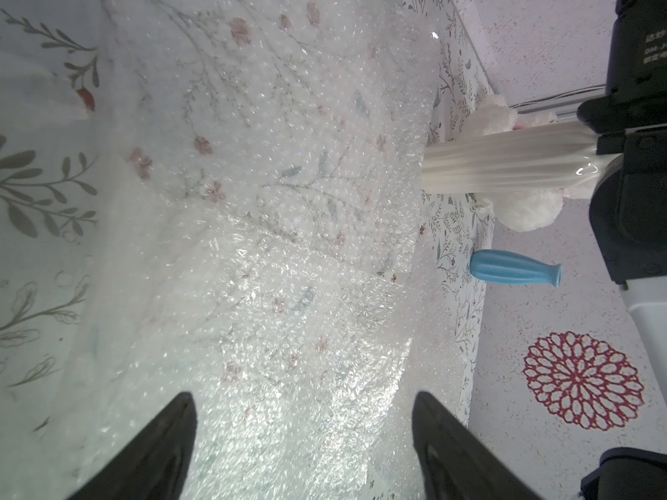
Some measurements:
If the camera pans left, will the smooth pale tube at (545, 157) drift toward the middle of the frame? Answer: No.
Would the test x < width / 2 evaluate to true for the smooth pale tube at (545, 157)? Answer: No.
